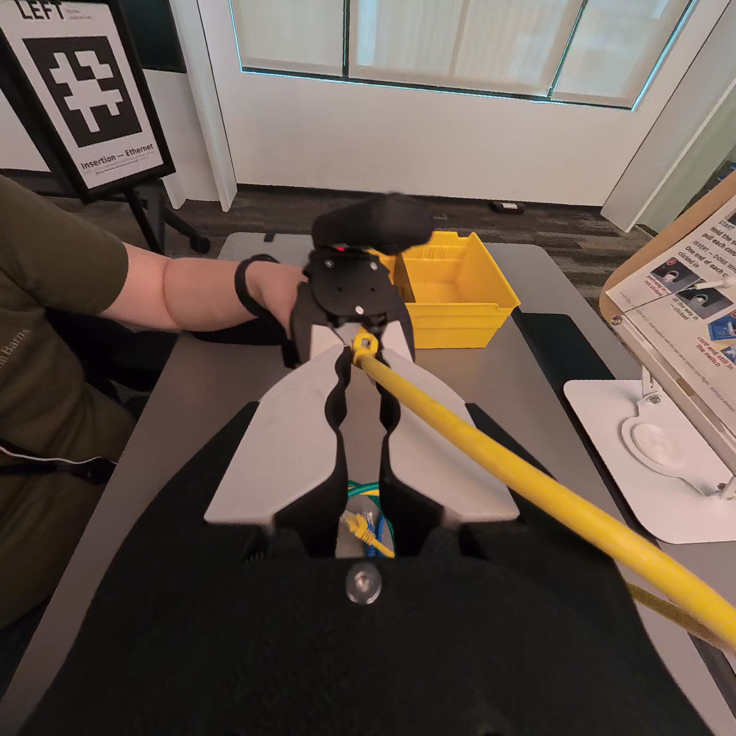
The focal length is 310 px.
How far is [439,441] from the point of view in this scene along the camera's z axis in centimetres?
8.2

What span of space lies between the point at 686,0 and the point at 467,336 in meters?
3.434

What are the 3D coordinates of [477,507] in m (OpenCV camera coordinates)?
(0.023, 0.030, 0.066)

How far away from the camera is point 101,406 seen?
432mm

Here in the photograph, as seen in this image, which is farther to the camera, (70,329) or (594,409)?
(70,329)

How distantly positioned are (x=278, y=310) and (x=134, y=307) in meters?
0.238

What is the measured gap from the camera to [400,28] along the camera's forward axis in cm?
204.8

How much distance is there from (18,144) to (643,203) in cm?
468.0

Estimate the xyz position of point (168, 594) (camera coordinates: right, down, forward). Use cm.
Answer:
(-3.4, 3.8, 5.2)

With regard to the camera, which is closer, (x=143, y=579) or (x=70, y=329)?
(x=143, y=579)

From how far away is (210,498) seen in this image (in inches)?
2.66

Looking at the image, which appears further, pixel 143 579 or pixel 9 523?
pixel 9 523

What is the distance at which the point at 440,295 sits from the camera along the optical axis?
60.7 cm

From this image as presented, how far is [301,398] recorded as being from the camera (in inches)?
3.84

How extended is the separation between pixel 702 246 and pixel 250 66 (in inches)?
113.31

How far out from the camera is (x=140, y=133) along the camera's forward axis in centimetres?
70.3

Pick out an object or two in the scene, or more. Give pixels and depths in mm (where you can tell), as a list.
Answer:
- framed sign [87,99]: 600 mm
- white stand [637,438]: 413 mm
- yellow cord [518,478]
- yellow bin [450,294]: 610 mm

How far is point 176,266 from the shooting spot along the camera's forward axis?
0.400 m
